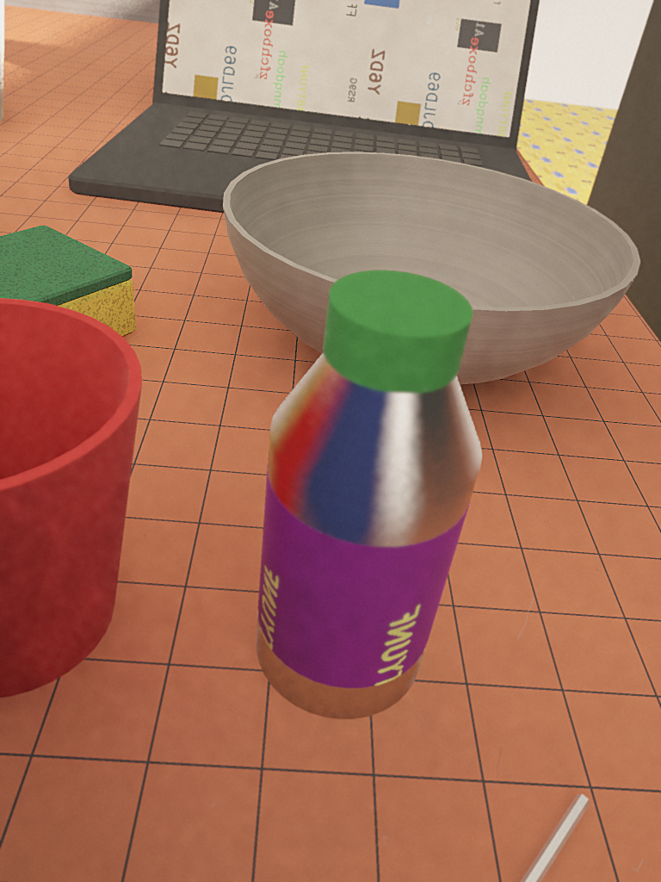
**what is the distance from camera to the laptop at (318, 91) minus the distance to the point at (12, 464)
Report lengths in centimetres. Answer in JSON.**
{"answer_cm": 44.0}

**Nearer to camera: the bottle at (366, 496), or the point at (498, 54)? Answer in JSON.**
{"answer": "bottle at (366, 496)"}

**Depth reading at the bowl at (434, 238) in centimetres? Answer in JSON.**
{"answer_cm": 41.9}

**Given 50 cm, is the point at (286, 676) nearer the camera than that? Answer in JSON.**
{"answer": true}

